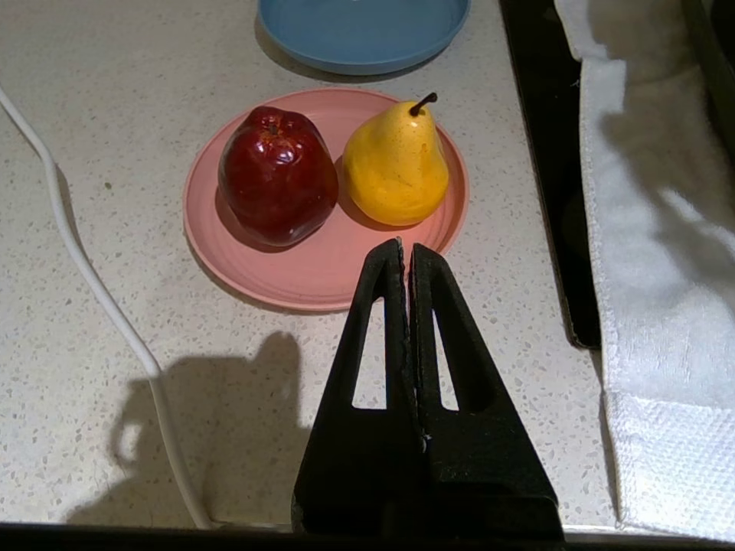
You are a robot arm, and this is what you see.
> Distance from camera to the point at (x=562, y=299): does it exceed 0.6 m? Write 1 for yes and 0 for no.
0
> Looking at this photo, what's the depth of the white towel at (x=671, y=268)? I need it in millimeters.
around 319 mm
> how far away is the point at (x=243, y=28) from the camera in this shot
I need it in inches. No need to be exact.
around 18 in
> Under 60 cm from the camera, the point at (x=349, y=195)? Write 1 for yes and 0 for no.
1
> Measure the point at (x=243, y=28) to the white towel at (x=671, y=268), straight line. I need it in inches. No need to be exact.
around 16 in
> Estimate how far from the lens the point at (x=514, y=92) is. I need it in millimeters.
around 415 mm
